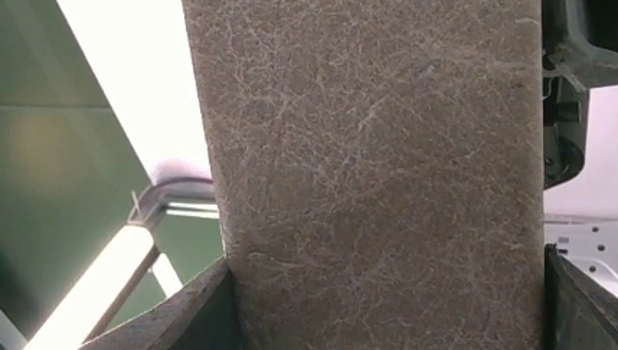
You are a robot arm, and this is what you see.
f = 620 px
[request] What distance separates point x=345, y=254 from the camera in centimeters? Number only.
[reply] 12.4
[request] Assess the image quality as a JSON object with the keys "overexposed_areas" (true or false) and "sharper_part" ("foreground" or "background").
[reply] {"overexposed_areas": true, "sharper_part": "foreground"}
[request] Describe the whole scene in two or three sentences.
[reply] A flat, brownish-grey slab with a creased, fibrous-looking surface fills the middle of the view, with dark gripper fingers at its lower left and right edges. Behind it are a dark green surface, a bright white strip and a metal-framed structure on the left. On the right there are black parts and a pale panel with holes in it.
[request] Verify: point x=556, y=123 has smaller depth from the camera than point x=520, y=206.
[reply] No.
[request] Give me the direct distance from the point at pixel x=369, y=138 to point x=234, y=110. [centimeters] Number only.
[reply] 2.6
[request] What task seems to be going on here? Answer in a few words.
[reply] Gripping a flat brownish-grey object
